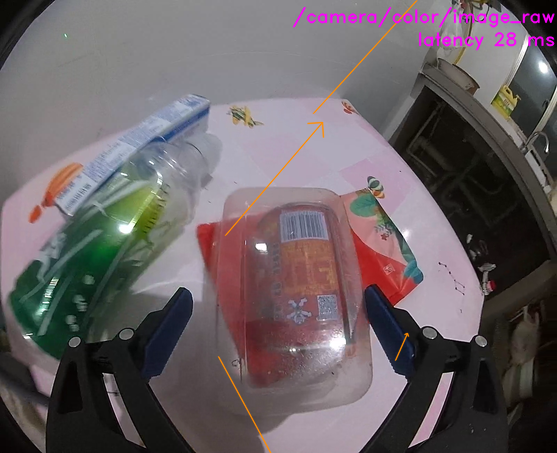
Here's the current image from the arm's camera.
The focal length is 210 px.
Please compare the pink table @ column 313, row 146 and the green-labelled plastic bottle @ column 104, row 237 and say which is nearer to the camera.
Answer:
the green-labelled plastic bottle
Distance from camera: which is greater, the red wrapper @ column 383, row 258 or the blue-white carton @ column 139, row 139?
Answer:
the red wrapper
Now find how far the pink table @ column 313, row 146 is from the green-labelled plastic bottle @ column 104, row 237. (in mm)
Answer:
294 mm
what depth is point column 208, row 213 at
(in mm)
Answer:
197 mm
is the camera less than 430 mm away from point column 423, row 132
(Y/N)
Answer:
N
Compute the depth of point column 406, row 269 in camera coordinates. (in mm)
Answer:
203 mm
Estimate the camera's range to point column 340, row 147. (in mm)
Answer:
330 mm
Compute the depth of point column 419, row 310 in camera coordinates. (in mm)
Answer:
198 mm
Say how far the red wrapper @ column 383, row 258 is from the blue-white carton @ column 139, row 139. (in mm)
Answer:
273 mm
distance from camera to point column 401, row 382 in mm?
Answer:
146 mm
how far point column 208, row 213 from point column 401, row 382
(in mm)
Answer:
258 mm
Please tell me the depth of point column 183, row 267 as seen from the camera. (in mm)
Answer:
162 mm
